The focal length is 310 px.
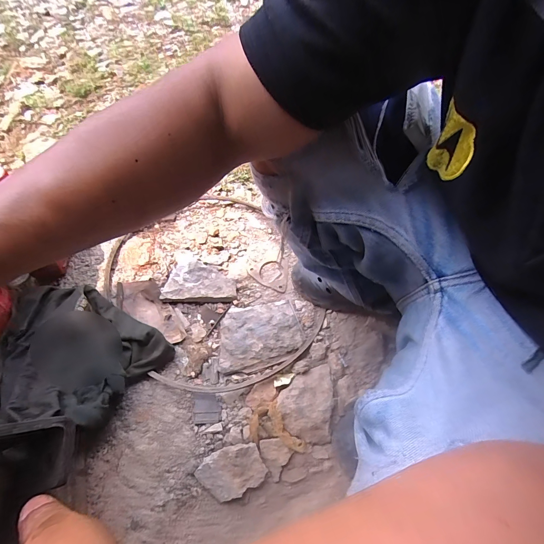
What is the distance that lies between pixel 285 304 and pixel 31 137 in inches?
41.00

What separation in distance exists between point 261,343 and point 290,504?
0.843 feet

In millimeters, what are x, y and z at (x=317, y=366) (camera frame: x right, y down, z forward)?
(86, 180, 586)

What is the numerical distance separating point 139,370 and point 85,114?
0.98 metres

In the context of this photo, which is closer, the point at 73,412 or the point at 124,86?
the point at 73,412

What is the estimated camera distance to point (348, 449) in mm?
475

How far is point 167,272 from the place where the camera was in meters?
0.67

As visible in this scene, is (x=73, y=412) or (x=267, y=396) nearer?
(x=73, y=412)

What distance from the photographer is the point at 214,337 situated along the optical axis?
612mm

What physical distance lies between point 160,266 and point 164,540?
0.46 meters

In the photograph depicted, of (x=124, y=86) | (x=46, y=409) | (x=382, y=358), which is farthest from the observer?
(x=124, y=86)

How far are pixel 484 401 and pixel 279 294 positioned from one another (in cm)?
48.7

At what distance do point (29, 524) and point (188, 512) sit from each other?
0.35 meters

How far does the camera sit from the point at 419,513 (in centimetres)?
11.8

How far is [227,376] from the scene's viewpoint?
570 mm

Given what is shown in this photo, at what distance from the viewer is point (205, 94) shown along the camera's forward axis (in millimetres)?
222

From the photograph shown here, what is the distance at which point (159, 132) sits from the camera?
8.42 inches

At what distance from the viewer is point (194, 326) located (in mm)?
622

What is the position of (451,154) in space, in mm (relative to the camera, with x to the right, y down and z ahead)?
(122, -80, 210)

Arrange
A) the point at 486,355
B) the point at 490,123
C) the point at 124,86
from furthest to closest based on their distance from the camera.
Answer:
the point at 124,86, the point at 486,355, the point at 490,123

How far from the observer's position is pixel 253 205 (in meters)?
0.80

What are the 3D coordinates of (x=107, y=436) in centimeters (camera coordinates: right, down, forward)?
(-26.1, 26.1, 49.2)
